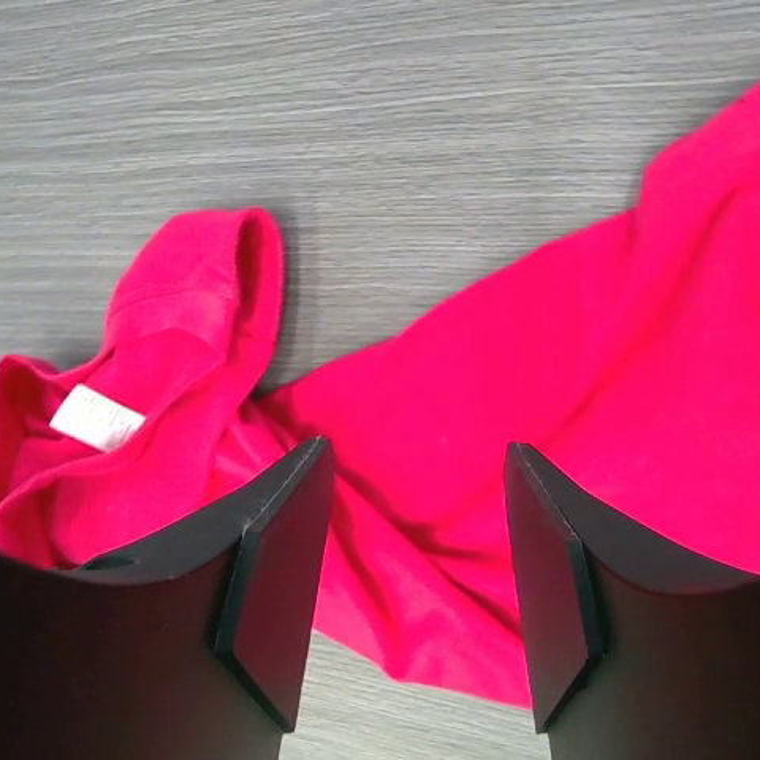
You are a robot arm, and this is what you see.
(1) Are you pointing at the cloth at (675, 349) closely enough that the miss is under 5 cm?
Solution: no
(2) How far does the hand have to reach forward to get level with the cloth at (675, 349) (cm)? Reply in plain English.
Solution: Depth-wise, along the approach, the cloth at (675, 349) lies in front of the fingers by 8.3 cm.
